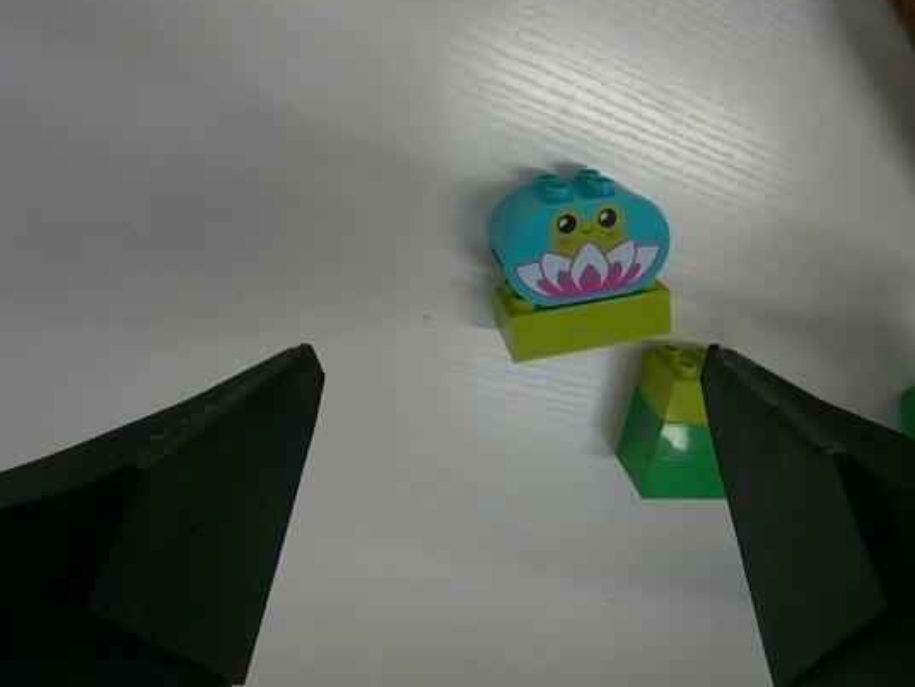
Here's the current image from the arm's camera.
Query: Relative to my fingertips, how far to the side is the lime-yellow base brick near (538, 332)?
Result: right by 0.007 m
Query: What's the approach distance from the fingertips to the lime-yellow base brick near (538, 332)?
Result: approximately 0.063 m
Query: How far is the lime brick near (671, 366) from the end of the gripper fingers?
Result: approximately 0.149 m
